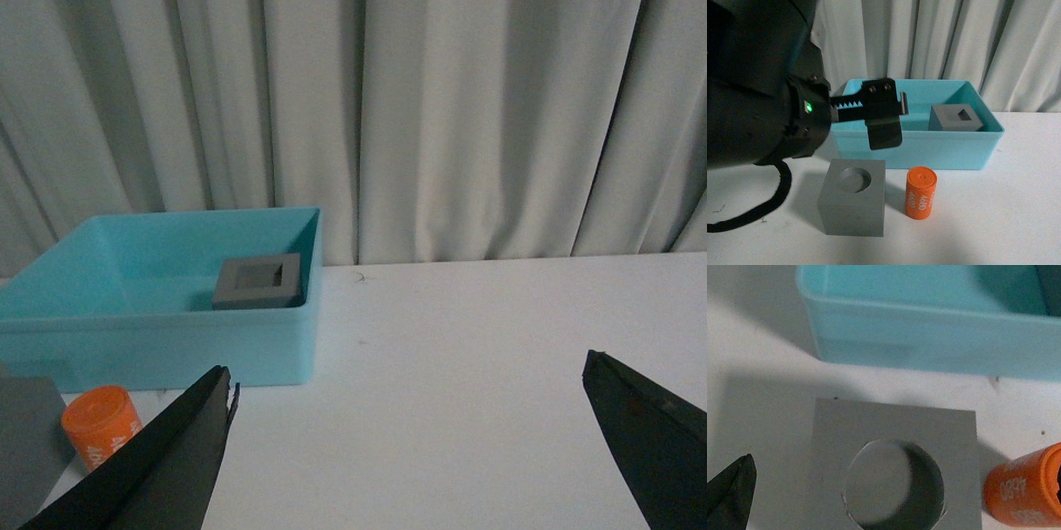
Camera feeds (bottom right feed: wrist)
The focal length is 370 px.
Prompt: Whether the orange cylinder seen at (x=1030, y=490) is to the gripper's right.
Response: yes

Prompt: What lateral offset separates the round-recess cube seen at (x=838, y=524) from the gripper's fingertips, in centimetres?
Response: 2.2 centimetres left

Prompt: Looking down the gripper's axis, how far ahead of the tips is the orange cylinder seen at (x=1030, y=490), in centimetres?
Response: 6.9 centimetres

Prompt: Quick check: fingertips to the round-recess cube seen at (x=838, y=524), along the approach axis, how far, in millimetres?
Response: 41 millimetres

